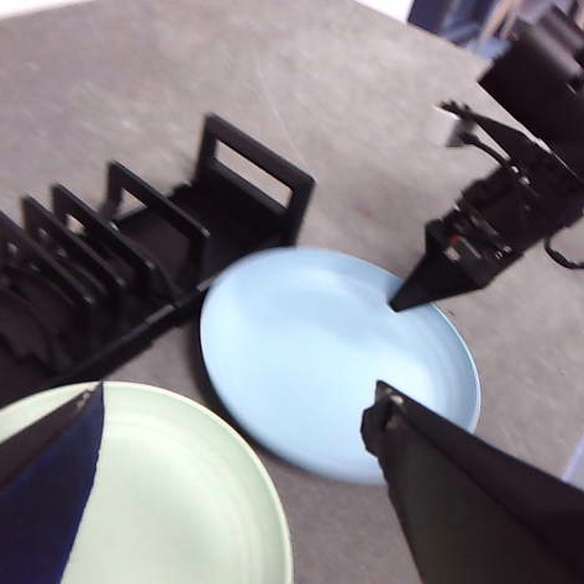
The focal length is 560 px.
Prompt: Robot self-check: advance 100mm in gripper direction; still short of the blue plate at column 301, row 331? (yes/no)
Response: Yes

Prompt: how far sideways is the blue plate at column 301, row 331 from the tool tip
Response: Right by 49mm

Prompt: If the hand keeps moving straight where it points, how far until the fingertips are level with the green plate at column 184, row 509?
Response: 150mm

Prompt: Quick one: is the green plate at column 184, row 509 leftward of the tool tip? (yes/no)
Response: Yes

Prompt: Camera frame question: should the TCP go up or down to point at the green plate at column 184, row 509?
Response: Down

